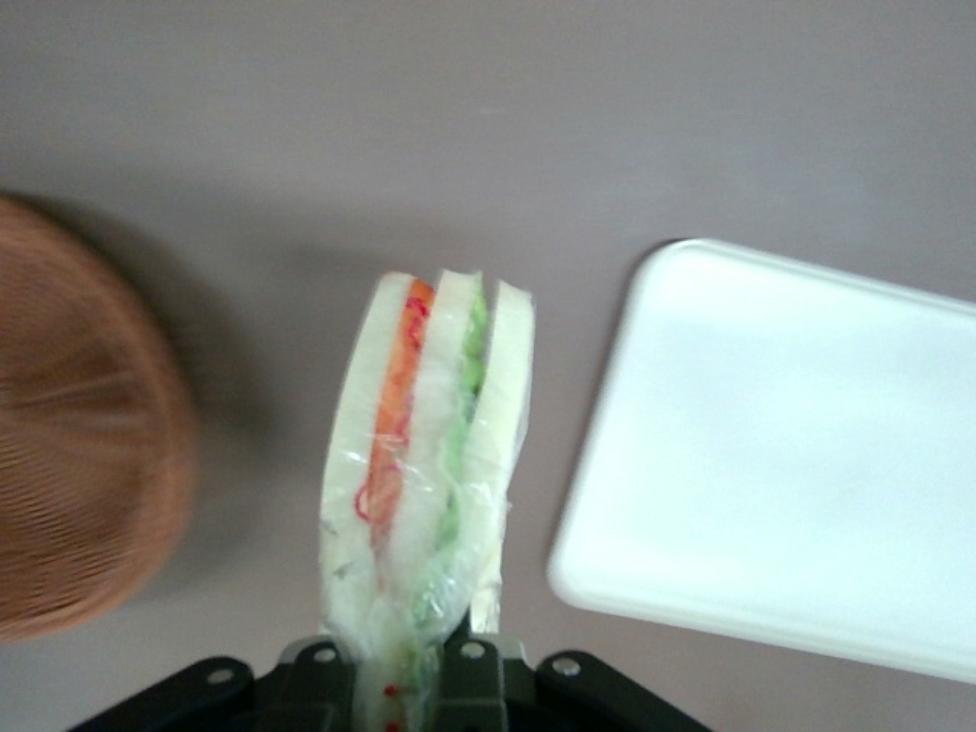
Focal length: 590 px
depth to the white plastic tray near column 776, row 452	40 centimetres
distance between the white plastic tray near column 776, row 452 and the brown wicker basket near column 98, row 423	45 centimetres
